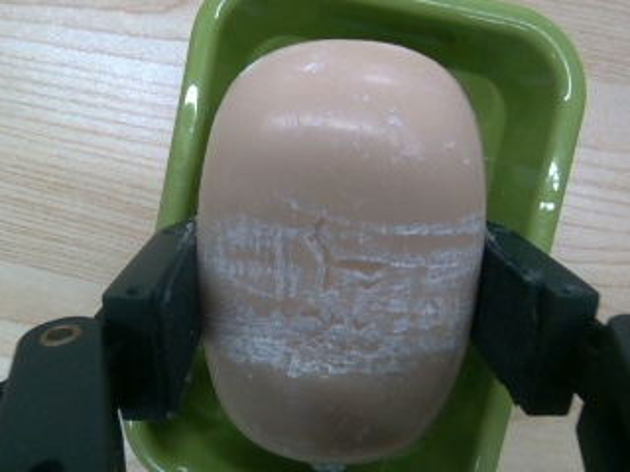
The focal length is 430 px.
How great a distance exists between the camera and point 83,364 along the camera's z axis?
58 mm

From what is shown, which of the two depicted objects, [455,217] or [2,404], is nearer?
[2,404]

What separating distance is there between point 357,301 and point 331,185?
0.02 metres

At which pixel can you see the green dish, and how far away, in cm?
(540, 89), 10.7 cm

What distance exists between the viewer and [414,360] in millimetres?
75

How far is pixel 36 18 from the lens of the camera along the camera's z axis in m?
0.13

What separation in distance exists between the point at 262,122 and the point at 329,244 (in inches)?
0.89

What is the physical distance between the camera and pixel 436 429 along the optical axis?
0.398ft

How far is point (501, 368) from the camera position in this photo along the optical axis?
0.265 feet

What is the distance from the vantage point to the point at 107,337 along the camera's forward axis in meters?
0.07

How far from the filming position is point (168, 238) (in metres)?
0.08

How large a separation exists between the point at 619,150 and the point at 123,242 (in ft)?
0.51

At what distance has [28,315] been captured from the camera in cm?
13.4

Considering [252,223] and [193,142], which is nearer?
[252,223]

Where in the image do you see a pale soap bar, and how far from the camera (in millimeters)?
[341,244], 68 millimeters

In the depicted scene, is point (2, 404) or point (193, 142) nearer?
point (2, 404)

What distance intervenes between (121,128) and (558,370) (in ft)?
0.42

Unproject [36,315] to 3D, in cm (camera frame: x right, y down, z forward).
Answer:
(-8.9, 2.6, 13.4)

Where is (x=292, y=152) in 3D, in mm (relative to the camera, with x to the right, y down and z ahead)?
(-4, -13, 67)
